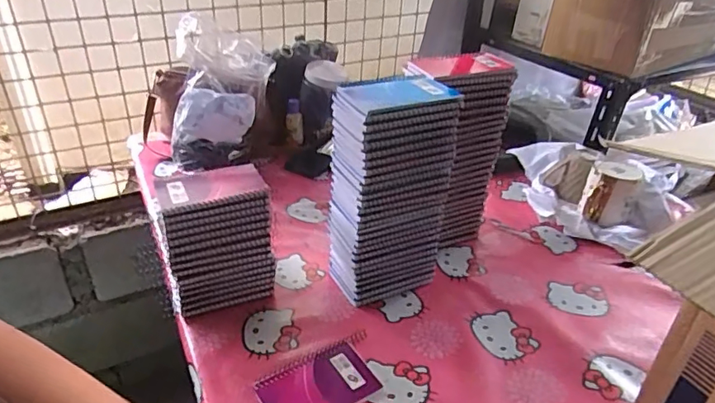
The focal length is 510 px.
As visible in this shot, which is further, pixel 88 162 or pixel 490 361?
pixel 88 162

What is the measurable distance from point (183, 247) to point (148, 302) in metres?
0.734

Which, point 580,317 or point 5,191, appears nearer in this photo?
point 580,317

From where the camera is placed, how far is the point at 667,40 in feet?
3.551

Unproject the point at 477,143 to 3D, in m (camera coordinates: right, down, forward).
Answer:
(0.175, -0.085, 0.759)

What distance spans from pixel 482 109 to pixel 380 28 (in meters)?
0.681

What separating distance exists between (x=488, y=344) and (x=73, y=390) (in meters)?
0.486

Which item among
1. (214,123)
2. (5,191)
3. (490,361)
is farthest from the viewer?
(5,191)

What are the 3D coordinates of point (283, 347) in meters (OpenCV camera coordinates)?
(-0.094, 0.184, 0.630)

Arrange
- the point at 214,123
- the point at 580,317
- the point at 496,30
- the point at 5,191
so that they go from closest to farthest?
the point at 580,317 → the point at 214,123 → the point at 5,191 → the point at 496,30

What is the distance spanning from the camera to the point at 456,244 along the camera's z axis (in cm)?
83.4

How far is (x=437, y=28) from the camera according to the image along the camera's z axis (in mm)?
1348

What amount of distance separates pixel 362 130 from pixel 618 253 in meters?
0.507

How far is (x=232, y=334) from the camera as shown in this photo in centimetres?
64.7

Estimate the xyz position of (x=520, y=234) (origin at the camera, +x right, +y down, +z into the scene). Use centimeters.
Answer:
(26.8, 5.5, 85.5)

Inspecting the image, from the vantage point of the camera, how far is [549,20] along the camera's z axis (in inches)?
47.22

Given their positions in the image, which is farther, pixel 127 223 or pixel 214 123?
pixel 127 223

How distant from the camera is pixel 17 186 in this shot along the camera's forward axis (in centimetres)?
106.7

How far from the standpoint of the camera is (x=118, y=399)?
35.0 centimetres

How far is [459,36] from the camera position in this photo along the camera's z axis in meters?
1.353

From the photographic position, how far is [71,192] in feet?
3.698

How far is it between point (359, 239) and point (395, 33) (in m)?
0.849

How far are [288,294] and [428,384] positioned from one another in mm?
234
